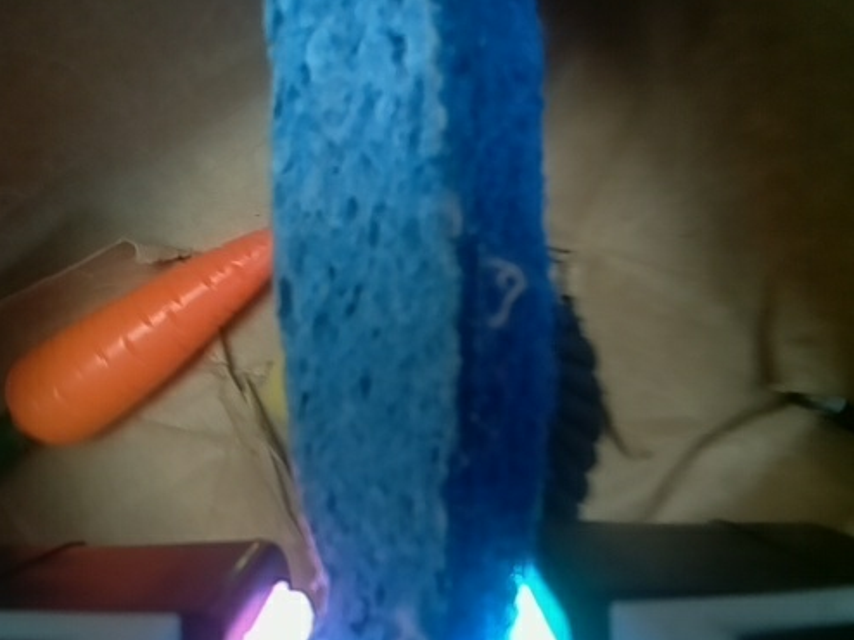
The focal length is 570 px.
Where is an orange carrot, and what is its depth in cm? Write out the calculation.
Position in the image: (104, 364)
Opposite edges: (122, 298), (172, 373)
Size in the image = √((172 - 122)² + (373 - 298)²) = 90 px
Physical size ≈ 2.4 cm
Depth = focal length × physical size / size in the image = 570 × 2.4 / 90 = 15.2 cm
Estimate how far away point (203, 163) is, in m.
0.165
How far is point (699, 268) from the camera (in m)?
0.175
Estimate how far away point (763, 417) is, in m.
0.174
